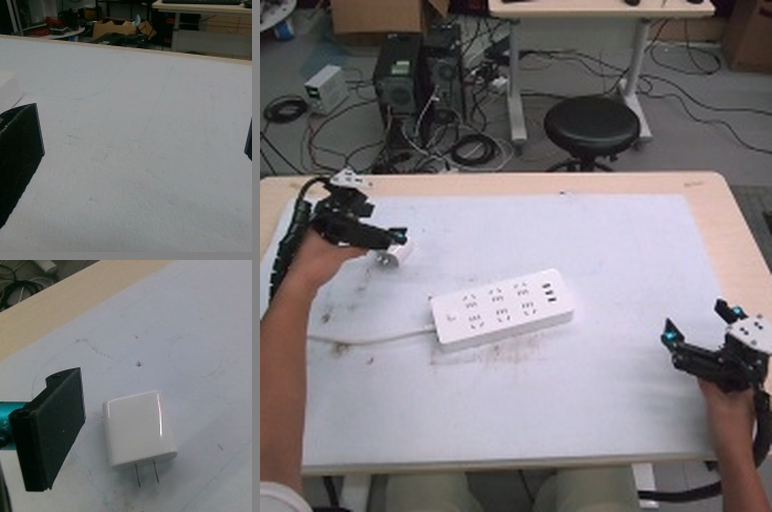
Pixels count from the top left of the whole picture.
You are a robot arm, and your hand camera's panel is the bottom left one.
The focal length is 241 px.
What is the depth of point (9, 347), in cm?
25.5
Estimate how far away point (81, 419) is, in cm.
9.7
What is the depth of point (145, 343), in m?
0.238
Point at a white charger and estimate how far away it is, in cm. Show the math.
Position in the image: (138, 428)
Edges: (107, 446), (172, 433)
Span in the image = sqrt((172 - 107)^2 + (446 - 433)^2) = 66 px
Actual span ≈ 4.5 cm
Distance = focal length * actual span / span in the image = 241 * 4.5 / 66 = 16.4 cm
